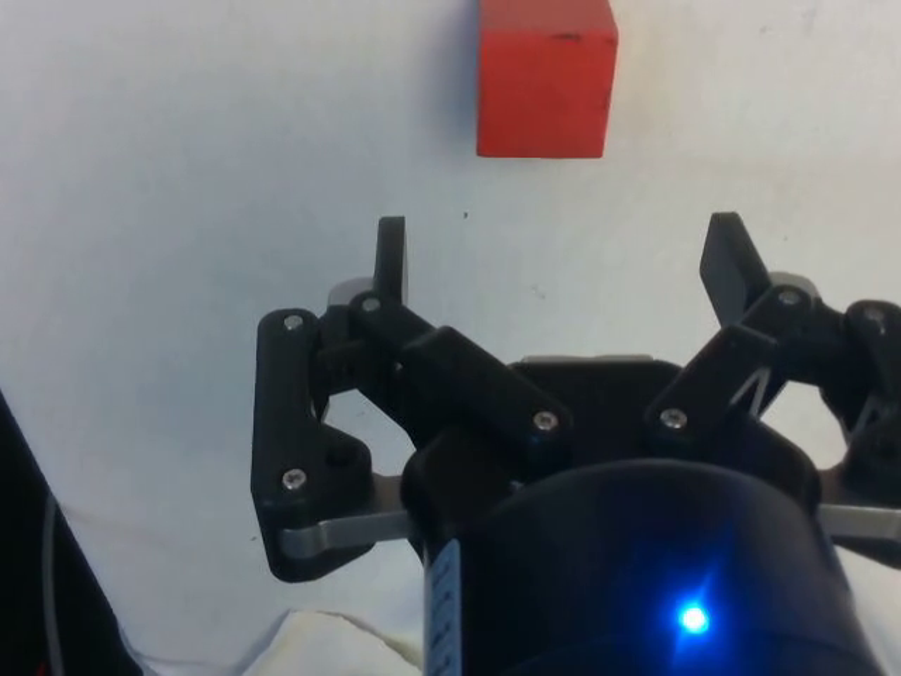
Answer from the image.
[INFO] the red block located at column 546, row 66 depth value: 30.5 cm
